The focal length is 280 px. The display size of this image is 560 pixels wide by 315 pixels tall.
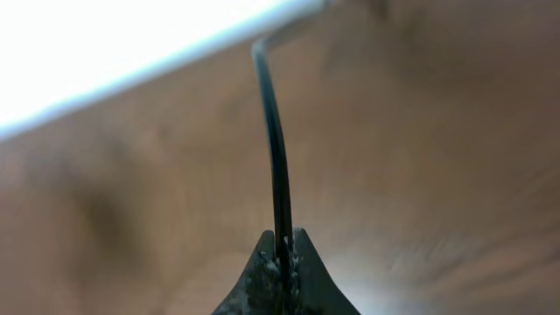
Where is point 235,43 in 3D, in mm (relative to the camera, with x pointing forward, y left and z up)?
(376, 55, 150)

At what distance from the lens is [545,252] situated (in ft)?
0.81

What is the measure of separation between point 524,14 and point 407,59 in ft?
0.36

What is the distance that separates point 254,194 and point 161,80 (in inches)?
8.63

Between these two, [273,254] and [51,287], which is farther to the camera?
[51,287]

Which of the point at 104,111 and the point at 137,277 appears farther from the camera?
the point at 104,111

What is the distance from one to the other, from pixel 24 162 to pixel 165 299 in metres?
0.36

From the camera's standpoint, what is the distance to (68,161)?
0.45m

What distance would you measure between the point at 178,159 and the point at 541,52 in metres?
0.41

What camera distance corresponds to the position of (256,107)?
35.5 cm

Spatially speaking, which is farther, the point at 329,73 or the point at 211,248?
the point at 211,248

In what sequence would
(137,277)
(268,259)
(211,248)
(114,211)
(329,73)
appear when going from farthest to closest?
(114,211), (137,277), (211,248), (329,73), (268,259)

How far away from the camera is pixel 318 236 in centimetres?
31.1

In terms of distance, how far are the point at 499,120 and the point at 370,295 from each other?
0.694ft

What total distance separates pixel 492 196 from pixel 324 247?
168 mm

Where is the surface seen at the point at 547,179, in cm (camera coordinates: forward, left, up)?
(25.1, -24.1, -2.1)

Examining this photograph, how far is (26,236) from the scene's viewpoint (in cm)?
46.5

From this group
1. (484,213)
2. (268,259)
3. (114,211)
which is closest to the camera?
(268,259)

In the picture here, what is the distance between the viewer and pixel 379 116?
30.5 centimetres

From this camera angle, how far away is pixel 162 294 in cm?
36.7

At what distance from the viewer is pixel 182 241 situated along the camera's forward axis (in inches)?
14.43

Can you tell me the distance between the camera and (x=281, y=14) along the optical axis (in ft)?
1.15

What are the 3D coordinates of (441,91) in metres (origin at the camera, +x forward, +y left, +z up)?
(0.288, -0.168, 0.066)
